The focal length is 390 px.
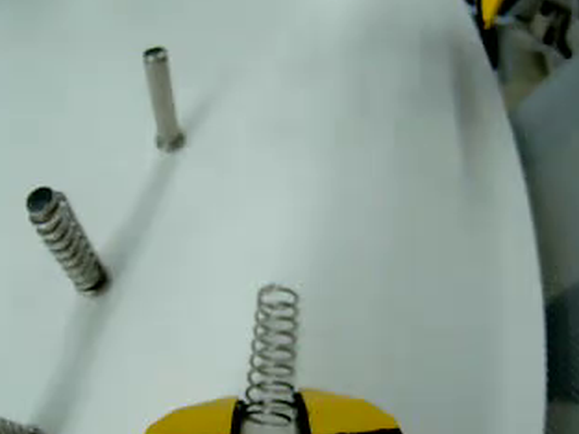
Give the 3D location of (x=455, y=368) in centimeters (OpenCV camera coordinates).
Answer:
(7.1, 6.3, 14.6)

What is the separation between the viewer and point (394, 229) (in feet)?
0.61

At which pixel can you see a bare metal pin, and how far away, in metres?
[158, 96], 0.179 metres

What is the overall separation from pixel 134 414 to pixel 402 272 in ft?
0.42

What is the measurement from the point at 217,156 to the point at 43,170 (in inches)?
4.04

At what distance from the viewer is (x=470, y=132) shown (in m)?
0.24

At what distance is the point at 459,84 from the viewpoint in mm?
273

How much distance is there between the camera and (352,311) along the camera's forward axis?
15.9 centimetres

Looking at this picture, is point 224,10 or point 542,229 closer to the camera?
point 542,229

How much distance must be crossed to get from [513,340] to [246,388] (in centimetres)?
12.1

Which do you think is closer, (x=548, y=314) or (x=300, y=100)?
(x=548, y=314)

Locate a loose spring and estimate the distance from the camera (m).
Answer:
(274, 338), 0.149 m

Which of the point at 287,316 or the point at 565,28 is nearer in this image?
the point at 287,316

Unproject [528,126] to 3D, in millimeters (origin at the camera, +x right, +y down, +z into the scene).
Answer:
(177, -66, 246)

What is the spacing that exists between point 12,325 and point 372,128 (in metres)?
0.22

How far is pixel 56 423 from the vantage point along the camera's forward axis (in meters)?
0.12

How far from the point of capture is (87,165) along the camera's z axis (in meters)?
0.20

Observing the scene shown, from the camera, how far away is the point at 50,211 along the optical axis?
0.11 metres

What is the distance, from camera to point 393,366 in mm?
146
